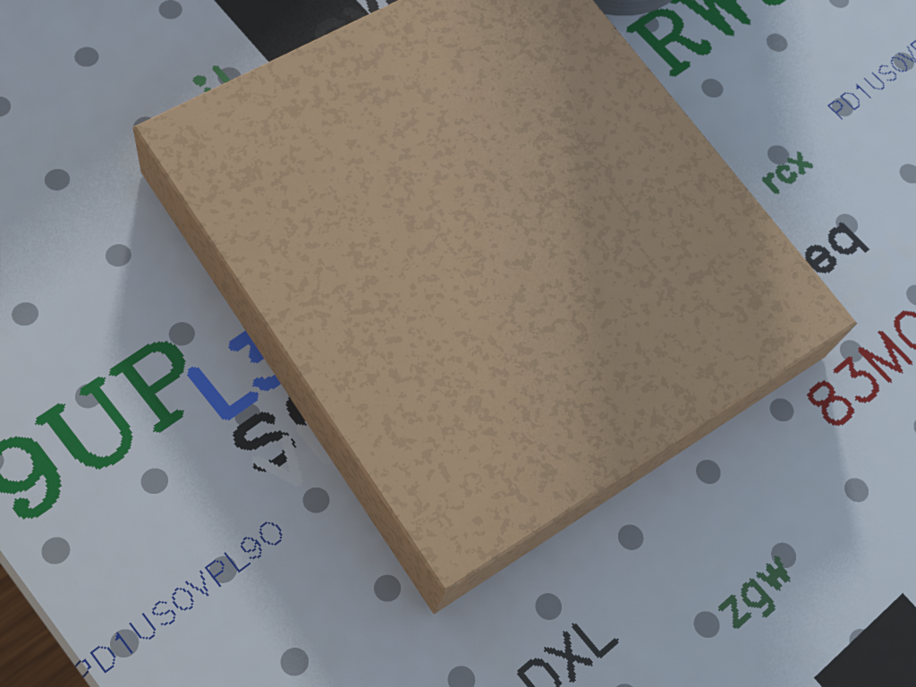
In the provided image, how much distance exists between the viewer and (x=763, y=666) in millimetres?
393

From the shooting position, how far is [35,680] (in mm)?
940

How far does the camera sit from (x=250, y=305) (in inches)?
15.37

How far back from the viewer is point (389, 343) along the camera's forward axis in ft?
1.273

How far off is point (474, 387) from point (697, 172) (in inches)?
4.12

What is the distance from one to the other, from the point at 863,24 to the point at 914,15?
0.021m

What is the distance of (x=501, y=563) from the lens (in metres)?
0.381

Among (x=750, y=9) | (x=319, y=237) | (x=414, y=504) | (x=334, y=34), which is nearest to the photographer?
(x=414, y=504)

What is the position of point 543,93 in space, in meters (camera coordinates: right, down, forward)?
(0.027, -0.080, 0.429)

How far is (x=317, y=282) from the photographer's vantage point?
0.393 m

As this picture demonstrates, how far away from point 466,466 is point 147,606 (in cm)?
9.8

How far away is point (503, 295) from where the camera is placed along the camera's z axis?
0.399 meters

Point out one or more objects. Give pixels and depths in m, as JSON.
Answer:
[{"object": "box", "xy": [486, 267], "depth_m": 0.402}]

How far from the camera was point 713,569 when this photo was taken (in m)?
0.403

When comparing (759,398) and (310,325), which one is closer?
(310,325)

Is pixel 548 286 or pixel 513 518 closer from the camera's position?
pixel 513 518

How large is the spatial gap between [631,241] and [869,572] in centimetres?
12.4

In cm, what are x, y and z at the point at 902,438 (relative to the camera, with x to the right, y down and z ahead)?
(14.2, 3.0, 42.8)
